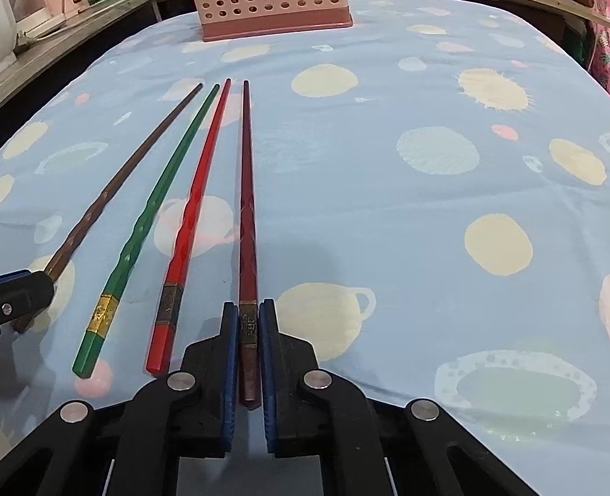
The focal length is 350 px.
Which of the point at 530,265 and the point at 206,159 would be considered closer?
the point at 530,265

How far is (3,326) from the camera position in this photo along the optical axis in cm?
13.1

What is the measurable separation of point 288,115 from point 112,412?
0.659 ft

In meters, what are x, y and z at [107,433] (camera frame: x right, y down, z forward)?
(-0.041, 0.041, 0.058)

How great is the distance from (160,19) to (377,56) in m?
0.619

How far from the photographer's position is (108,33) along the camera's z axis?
44.3 cm

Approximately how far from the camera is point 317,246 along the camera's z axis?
0.150 metres

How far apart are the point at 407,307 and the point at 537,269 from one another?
0.066m

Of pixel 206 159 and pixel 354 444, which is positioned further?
pixel 206 159

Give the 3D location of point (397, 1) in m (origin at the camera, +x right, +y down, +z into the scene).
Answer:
(0.153, -0.357, 0.408)

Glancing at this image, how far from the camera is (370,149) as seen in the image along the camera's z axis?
0.614 feet

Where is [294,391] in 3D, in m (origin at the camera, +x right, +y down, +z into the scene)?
(-0.001, 0.033, 0.076)

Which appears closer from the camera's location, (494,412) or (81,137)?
(494,412)

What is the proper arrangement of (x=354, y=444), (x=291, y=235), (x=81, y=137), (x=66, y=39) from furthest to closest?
(x=66, y=39) → (x=81, y=137) → (x=291, y=235) → (x=354, y=444)

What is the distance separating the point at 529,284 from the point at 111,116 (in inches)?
12.80

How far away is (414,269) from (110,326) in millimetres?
131

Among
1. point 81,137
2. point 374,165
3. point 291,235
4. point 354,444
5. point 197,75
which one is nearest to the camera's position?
point 354,444

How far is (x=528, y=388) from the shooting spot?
0.329 ft

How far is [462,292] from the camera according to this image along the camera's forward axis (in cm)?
12.9

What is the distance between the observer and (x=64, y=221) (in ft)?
0.580

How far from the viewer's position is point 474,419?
0.322 ft

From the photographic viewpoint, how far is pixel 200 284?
0.142 meters

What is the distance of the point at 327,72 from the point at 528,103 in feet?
0.541
